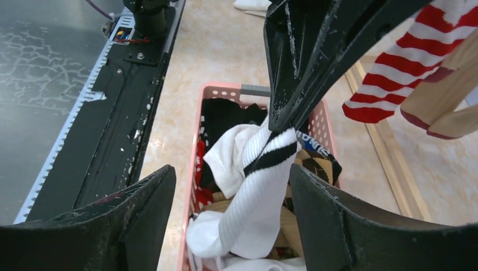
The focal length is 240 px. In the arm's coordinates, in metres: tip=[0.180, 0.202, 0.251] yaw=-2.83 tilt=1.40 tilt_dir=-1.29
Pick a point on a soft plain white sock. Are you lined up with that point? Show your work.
Soft plain white sock: at (223, 157)
Going straight down, the gripper lands at: (208, 233)
Error right in the image ≈ 0.010 m
Error up in the image ≈ 0.083 m
Image right, in the arm's axes = (cos(yaw), sin(yaw)) = (cos(-2.83), sin(-2.83)) = (-0.952, -0.307)
Image up, in the arm's axes = (-sin(yaw), cos(yaw)) = (0.307, -0.952)
Move = error right * image right + error up * image up = 0.010 * (-0.952, -0.307) + 0.083 * (0.307, -0.952) = (0.016, -0.082) m
Goal = tip + move = (0.180, 0.202) + (0.016, -0.082) = (0.196, 0.120) m
Length of the move = sqrt(0.016^2 + (-0.082)^2) = 0.084 m
Lined up (within 0.02 m)? 0.084 >= 0.02, so no
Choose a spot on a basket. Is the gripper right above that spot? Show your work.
Basket: at (244, 94)
Going straight down, the gripper lands at: (208, 233)
Error right in the image ≈ 0.043 m
Error up in the image ≈ 0.207 m
Image right, in the arm's axes = (cos(yaw), sin(yaw)) = (cos(-2.83), sin(-2.83)) = (-0.952, -0.307)
Image up, in the arm's axes = (-sin(yaw), cos(yaw)) = (0.307, -0.952)
Move = error right * image right + error up * image up = 0.043 * (-0.952, -0.307) + 0.207 * (0.307, -0.952) = (0.023, -0.210) m
Goal = tip + move = (0.180, 0.202) + (0.023, -0.210) = (0.203, -0.008) m
Length of the move = sqrt(0.023^2 + (-0.210)^2) = 0.211 m
Lined up (within 0.02 m)? 0.211 >= 0.02, so no
